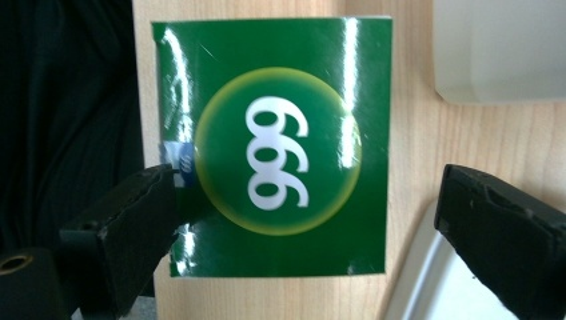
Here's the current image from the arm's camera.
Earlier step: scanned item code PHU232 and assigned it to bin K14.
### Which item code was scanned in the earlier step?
PHU232

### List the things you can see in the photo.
A green package, two dark gripper fingers, whitish objects on the right, dark fabric and a light wood surface.

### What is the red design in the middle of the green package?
The design is white, not red.

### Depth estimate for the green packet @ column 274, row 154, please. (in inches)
roughly 3.7 in

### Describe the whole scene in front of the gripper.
A glossy green square package with a looping white design inside a lighter green circle lies on a light wood surface between two dark gripper fingers. Whitish objects are partly visible on the right, and dark fabric is on the left.

